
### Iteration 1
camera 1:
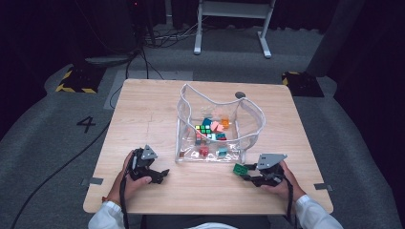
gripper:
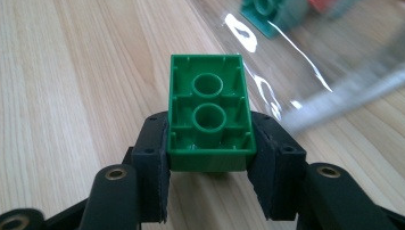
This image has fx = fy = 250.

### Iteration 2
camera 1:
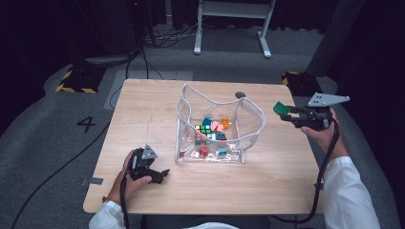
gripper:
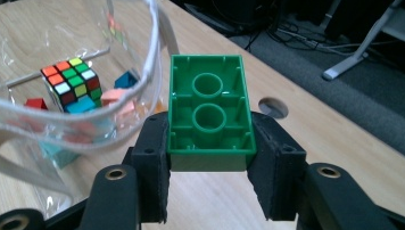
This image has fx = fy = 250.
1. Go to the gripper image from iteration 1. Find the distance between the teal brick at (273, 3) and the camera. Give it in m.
Around 0.154 m.
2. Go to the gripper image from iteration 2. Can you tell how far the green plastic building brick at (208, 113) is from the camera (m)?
Around 0.088 m.
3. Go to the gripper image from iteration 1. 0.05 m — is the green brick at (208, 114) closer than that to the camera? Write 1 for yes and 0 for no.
0
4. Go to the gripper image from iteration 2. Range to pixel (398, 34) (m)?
About 1.603 m.
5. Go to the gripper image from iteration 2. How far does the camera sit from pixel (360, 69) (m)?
1.755 m from the camera.
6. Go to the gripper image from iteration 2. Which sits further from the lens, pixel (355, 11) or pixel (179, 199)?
Pixel (355, 11), I'd say.
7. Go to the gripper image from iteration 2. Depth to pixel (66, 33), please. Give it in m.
I'd say 0.467 m.
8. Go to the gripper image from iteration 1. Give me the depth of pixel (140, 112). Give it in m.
It's roughly 0.130 m from the lens.
